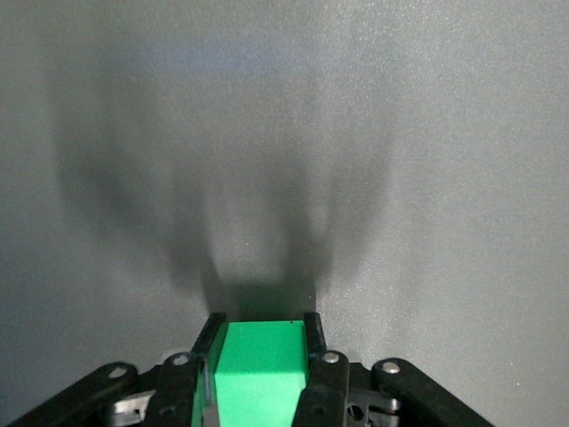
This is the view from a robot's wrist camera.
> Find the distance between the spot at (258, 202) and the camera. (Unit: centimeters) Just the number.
14.9
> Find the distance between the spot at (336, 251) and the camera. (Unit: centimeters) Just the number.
15.4
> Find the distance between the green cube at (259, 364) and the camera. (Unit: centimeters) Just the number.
12.8
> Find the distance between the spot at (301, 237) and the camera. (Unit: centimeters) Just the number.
15.3
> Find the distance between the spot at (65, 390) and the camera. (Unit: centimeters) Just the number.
10.1
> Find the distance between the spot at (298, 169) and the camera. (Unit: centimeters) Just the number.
14.5
